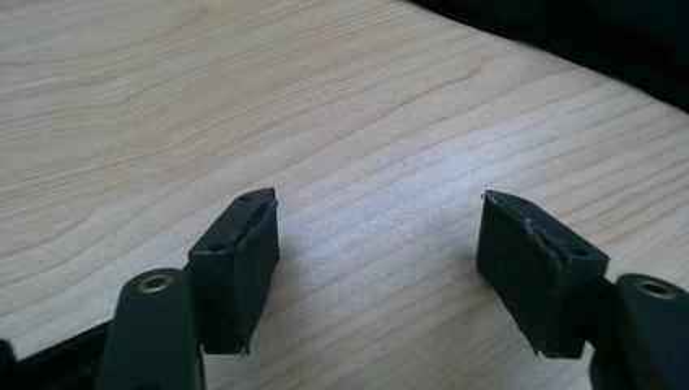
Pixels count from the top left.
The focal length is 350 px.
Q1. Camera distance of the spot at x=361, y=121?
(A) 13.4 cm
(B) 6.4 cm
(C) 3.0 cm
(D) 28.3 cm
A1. (A) 13.4 cm

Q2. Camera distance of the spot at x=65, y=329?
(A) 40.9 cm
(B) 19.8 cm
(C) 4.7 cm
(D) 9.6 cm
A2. (D) 9.6 cm

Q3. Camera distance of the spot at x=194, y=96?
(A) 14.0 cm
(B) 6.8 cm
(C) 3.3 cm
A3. (A) 14.0 cm

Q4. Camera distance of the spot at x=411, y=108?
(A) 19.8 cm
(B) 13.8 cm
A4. (B) 13.8 cm

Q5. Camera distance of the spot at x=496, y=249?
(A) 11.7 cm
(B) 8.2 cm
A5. (B) 8.2 cm

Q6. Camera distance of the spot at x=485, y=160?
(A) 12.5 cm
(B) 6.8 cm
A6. (A) 12.5 cm

